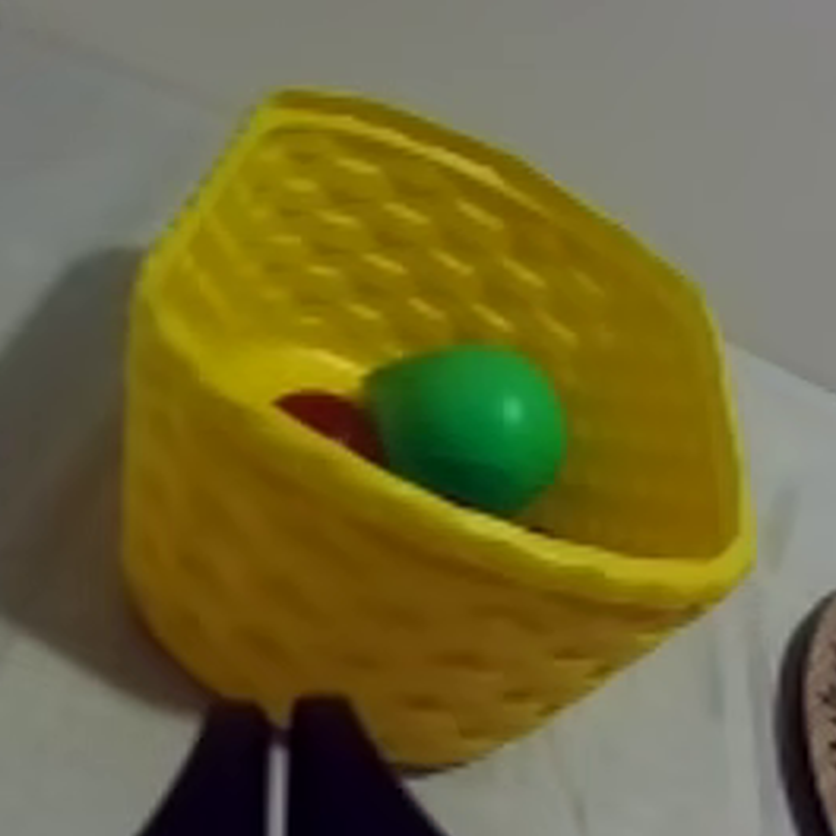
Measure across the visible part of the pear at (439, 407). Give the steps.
Actual span ≈ 7.8 cm
Edge pixels: (369, 379), (566, 458)
Span in pixels = sqrt((566 - 369)^2 + (458 - 379)^2) = 212 px
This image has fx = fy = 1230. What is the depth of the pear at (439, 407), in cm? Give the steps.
Depth = focal length * actual span / span in pixels = 1230 * 7.8 / 212 = 45.3 cm
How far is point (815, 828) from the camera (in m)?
0.378
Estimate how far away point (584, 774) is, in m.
0.372
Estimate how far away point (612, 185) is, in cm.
63.5
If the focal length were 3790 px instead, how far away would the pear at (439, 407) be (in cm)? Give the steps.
Depth = focal length * actual span / span in pixels = 3790 * 7.8 / 212 = 139.4 cm
